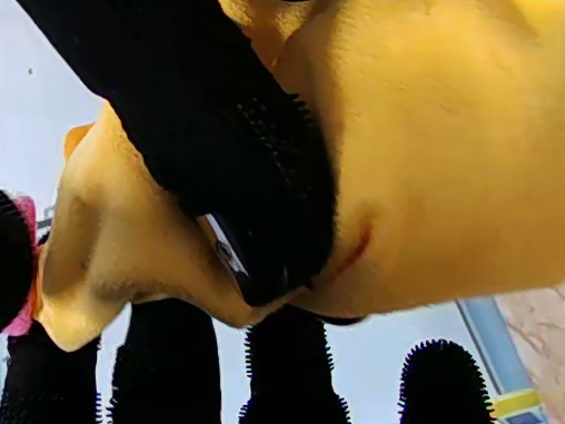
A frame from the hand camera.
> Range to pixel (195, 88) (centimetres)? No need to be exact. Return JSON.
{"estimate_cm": 7}
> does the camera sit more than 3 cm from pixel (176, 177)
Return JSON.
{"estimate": true}
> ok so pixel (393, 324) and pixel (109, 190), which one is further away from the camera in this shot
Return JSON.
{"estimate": "pixel (393, 324)"}
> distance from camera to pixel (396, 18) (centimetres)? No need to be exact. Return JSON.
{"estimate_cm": 9}
